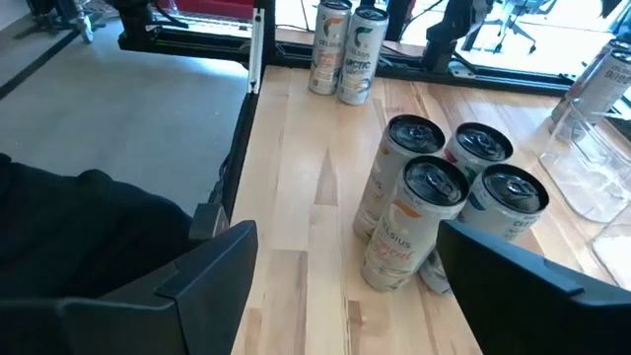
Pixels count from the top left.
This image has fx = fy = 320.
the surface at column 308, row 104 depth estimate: 57 cm
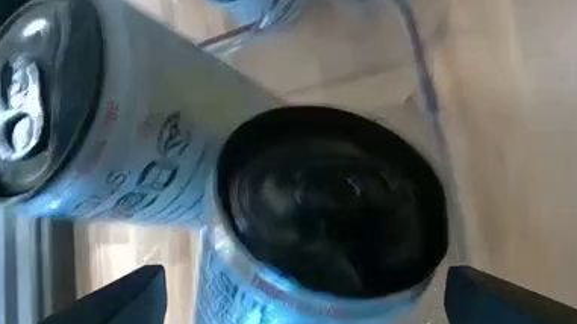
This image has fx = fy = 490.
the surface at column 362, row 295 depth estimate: 9 cm
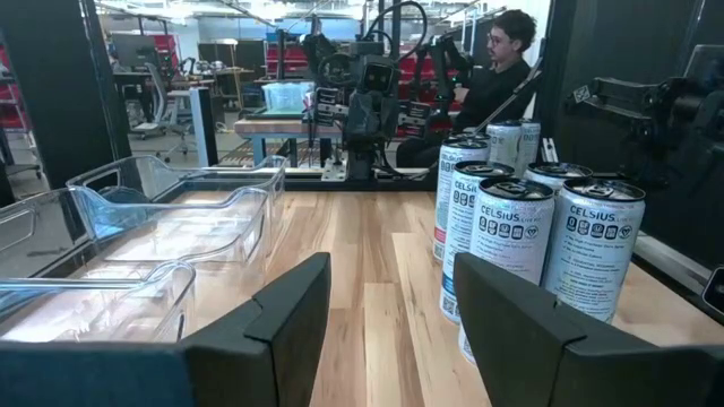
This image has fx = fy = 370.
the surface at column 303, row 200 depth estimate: 71 cm
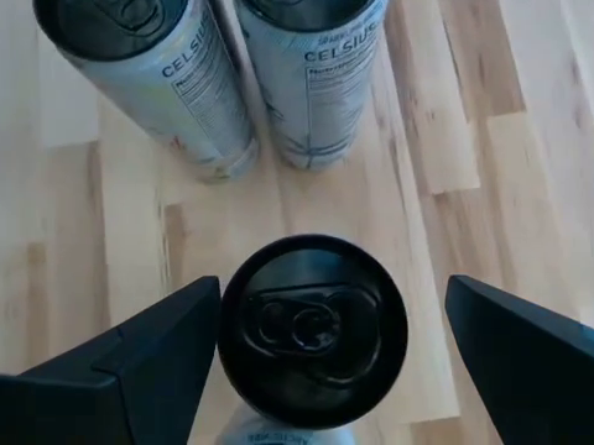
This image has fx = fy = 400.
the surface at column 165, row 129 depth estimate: 19 cm
